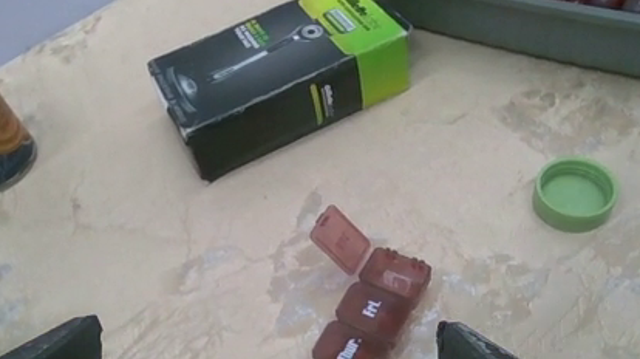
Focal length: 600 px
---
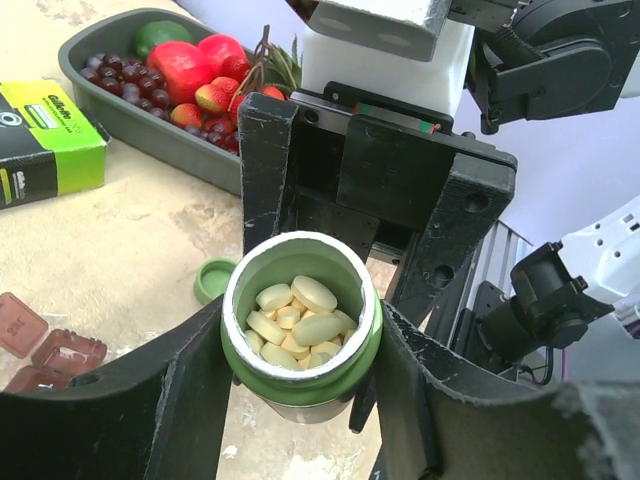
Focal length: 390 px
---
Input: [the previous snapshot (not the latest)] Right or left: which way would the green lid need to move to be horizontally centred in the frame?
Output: left
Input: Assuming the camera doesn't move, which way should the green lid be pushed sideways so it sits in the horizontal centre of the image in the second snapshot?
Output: right
